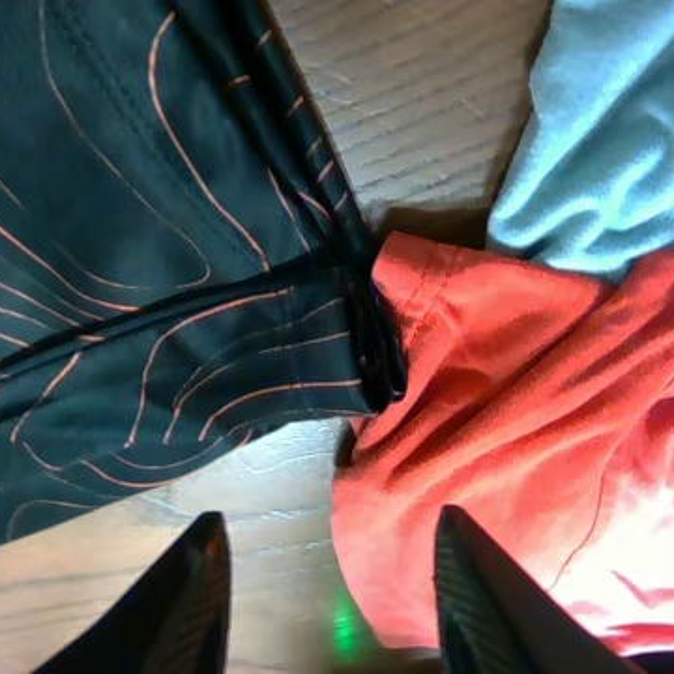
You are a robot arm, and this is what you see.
If this photo were cut into a left photo and a right photo, which one, right or left, would the red garment near (622, 414) mostly fit into? Answer in JSON.
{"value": "right"}
If the photo were rotated a quarter turn counterclockwise, would the red garment near (622, 414) end up nearer the bottom or top? Answer in JSON.
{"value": "top"}
